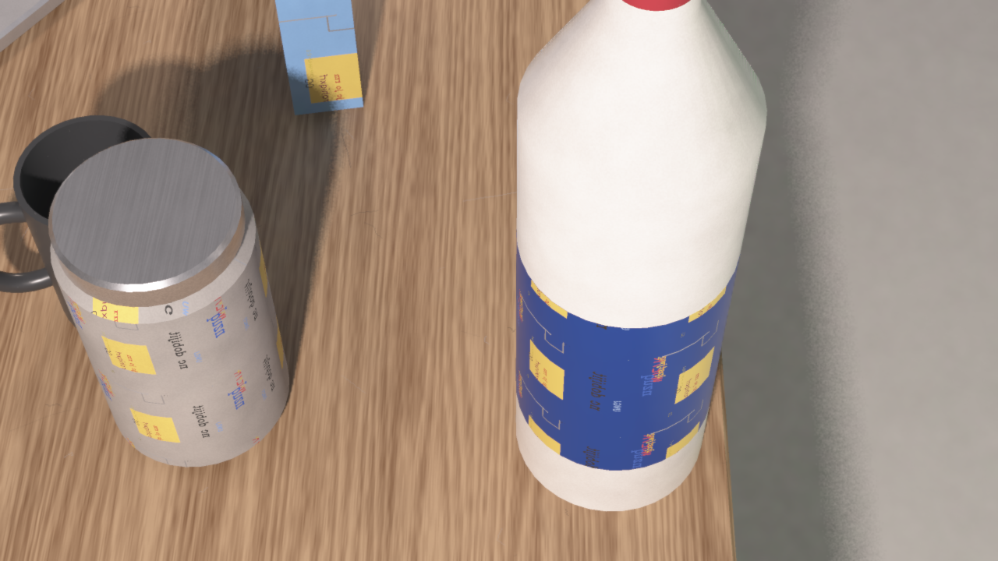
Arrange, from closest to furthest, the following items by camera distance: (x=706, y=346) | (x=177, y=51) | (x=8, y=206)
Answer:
(x=706, y=346) → (x=8, y=206) → (x=177, y=51)

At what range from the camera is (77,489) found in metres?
0.743

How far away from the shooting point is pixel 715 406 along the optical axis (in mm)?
766

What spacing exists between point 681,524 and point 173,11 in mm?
418

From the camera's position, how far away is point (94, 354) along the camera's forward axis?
0.682 metres

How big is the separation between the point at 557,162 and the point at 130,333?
205 millimetres

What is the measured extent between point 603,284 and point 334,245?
26.5 cm

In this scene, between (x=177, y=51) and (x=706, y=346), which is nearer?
(x=706, y=346)

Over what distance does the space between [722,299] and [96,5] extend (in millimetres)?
461

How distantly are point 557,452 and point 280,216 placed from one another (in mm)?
215

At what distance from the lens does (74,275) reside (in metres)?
0.636

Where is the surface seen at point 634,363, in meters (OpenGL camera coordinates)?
(0.053, -0.032, -0.628)

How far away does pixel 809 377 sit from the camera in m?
1.663

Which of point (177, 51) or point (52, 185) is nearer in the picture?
point (52, 185)

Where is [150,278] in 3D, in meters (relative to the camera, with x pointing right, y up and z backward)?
(-0.136, 0.001, -0.630)

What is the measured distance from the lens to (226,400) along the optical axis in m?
0.706

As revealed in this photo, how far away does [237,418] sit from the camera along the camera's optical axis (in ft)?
2.369

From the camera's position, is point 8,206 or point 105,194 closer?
point 105,194

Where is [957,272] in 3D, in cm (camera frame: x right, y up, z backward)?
(49.5, 0.9, -173.6)

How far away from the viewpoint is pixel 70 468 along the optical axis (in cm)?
75.0

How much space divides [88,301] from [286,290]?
170 mm

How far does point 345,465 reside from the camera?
0.750m

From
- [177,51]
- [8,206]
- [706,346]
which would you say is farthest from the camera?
[177,51]
